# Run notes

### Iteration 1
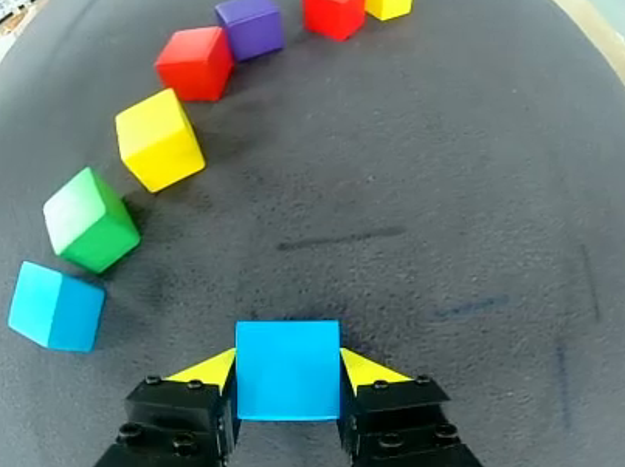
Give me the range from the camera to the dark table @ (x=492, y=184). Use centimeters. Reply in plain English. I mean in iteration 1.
The dark table @ (x=492, y=184) is at a depth of 13.9 cm.

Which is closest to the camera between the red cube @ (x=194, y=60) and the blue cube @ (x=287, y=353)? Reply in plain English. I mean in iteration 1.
Between the red cube @ (x=194, y=60) and the blue cube @ (x=287, y=353), the one more in the foreground is the blue cube.


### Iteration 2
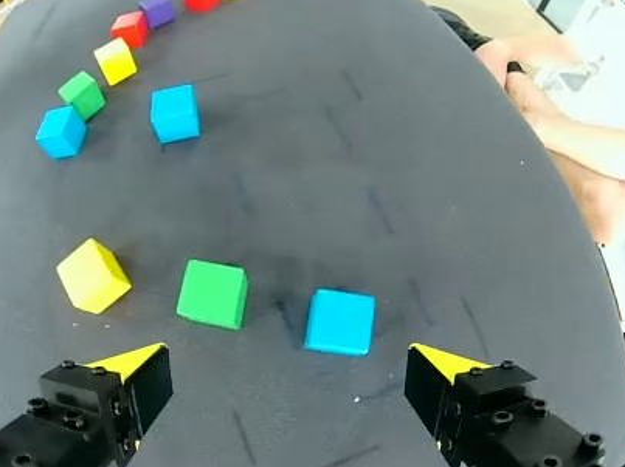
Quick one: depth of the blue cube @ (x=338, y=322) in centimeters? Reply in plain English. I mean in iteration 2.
Along the camera's viewing axis, the blue cube @ (x=338, y=322) is 15.9 cm out.


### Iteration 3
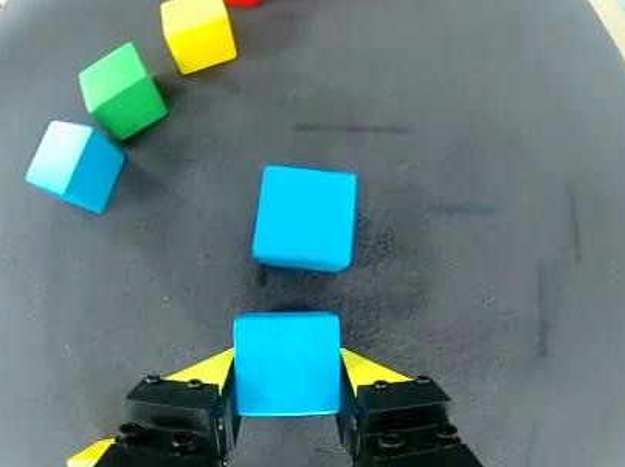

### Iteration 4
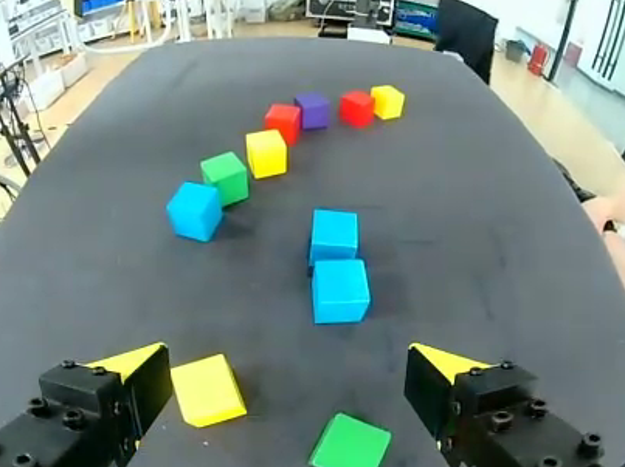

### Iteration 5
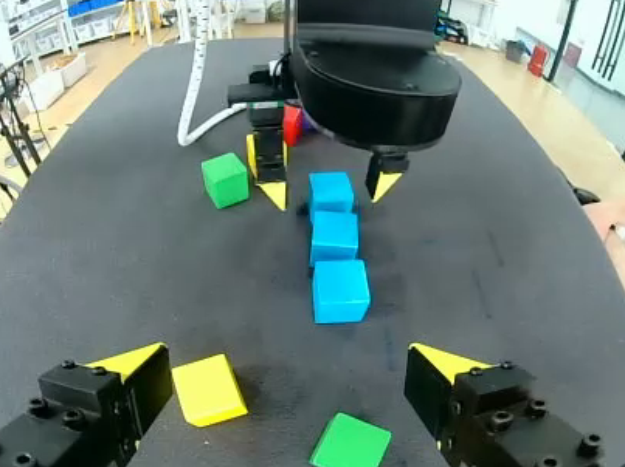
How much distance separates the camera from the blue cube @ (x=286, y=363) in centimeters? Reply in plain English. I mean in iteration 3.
From the lens, the blue cube @ (x=286, y=363) is about 8.5 cm away.


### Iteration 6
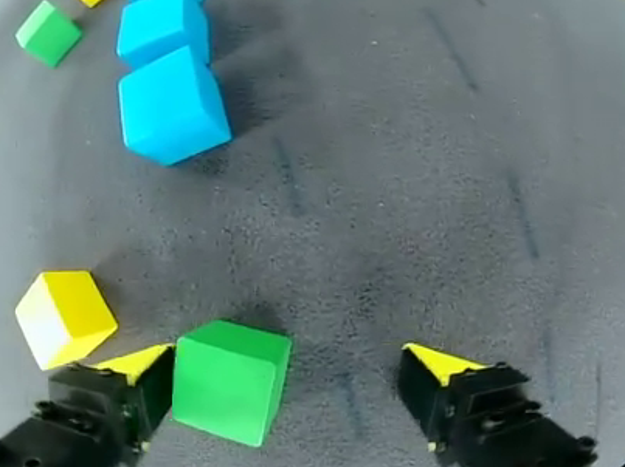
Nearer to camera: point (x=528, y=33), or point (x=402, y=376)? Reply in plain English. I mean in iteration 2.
Of point (x=528, y=33) and point (x=402, y=376), the lower depth value goes to point (x=402, y=376).

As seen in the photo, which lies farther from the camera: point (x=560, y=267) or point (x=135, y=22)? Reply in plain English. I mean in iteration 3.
Measured from the camera, the farther of point (x=560, y=267) and point (x=135, y=22) is point (x=135, y=22).

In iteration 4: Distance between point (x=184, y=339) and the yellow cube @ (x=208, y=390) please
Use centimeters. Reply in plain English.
The real-world distance between point (x=184, y=339) and the yellow cube @ (x=208, y=390) is approximately 5.5 cm.

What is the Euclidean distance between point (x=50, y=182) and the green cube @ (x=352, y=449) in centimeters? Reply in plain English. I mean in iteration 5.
Straight-line distance, point (x=50, y=182) to the green cube @ (x=352, y=449): 37.9 cm.

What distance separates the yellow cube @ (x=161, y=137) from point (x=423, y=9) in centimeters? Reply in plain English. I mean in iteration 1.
The segment joining the yellow cube @ (x=161, y=137) and point (x=423, y=9) has a length of 20.9 cm.

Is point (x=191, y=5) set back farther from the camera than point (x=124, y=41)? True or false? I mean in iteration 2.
True.

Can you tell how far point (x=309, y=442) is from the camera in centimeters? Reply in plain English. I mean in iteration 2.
The range from the camera to point (x=309, y=442) is 15.9 cm.

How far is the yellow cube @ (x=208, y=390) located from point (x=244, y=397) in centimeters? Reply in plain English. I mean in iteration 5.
The Euclidean distance from the yellow cube @ (x=208, y=390) to point (x=244, y=397) measures 3.3 cm.

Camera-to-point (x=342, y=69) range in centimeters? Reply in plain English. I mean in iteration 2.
The photo places point (x=342, y=69) at a depth of 26.9 cm.

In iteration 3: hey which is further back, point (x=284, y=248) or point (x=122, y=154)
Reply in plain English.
As for point (x=284, y=248) and point (x=122, y=154), the farther away is point (x=122, y=154).

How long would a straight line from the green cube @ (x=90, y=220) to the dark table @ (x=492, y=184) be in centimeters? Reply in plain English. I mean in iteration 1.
Straight-line distance, the green cube @ (x=90, y=220) to the dark table @ (x=492, y=184): 17.4 cm.

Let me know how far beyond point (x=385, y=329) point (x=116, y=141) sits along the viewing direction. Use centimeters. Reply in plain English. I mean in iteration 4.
Behind point (x=385, y=329), at a greater camera distance, sits point (x=116, y=141), by 12.1 cm.

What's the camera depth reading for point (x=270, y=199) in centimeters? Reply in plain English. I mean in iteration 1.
Point (x=270, y=199) is at a depth of 13.8 cm.

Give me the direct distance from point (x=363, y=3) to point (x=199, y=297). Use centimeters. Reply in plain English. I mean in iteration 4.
The straight-line distance between point (x=363, y=3) and point (x=199, y=297) is 266.5 cm.

